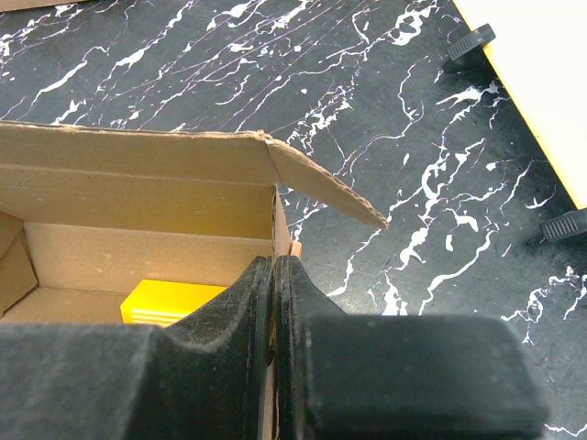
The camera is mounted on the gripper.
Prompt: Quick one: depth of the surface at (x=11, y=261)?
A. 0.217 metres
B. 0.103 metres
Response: A.

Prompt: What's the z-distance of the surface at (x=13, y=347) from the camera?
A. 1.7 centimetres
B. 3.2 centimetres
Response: B.

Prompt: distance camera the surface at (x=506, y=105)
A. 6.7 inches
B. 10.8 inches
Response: B.

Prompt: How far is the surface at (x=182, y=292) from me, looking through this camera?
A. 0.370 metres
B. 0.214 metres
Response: B.

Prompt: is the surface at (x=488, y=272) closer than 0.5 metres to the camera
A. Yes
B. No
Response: A.

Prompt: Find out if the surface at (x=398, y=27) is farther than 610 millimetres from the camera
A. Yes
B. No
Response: B.

